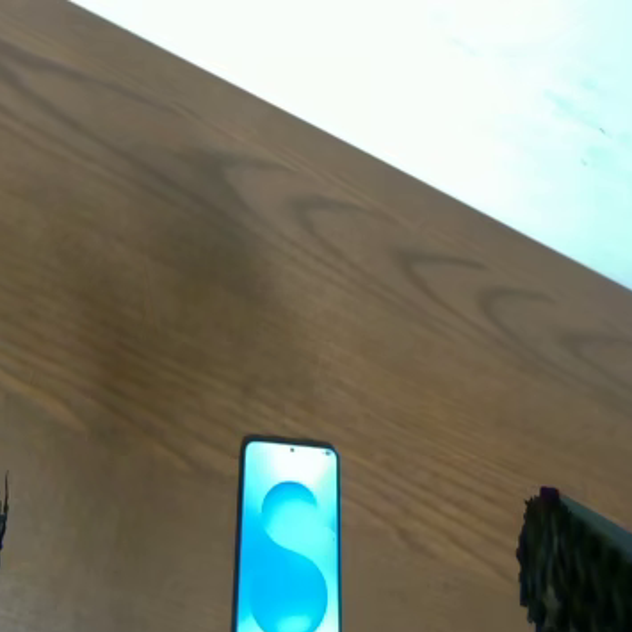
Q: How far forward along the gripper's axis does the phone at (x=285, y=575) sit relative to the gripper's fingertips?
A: Looks like 20.3 cm.
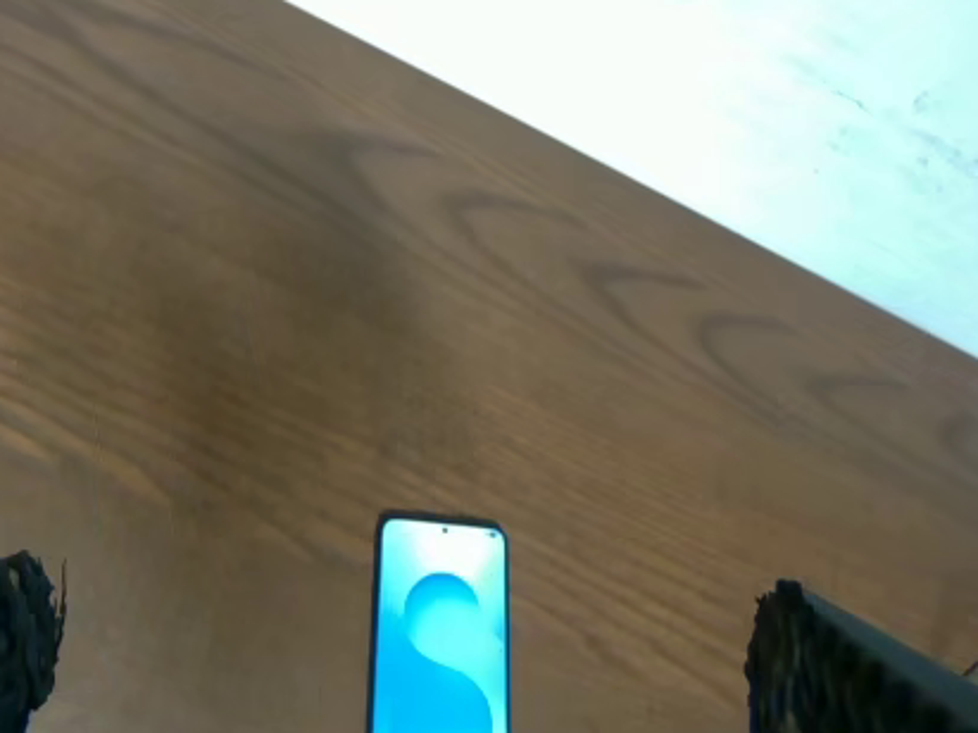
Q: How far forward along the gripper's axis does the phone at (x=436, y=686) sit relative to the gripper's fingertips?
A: Looks like 20.7 cm.
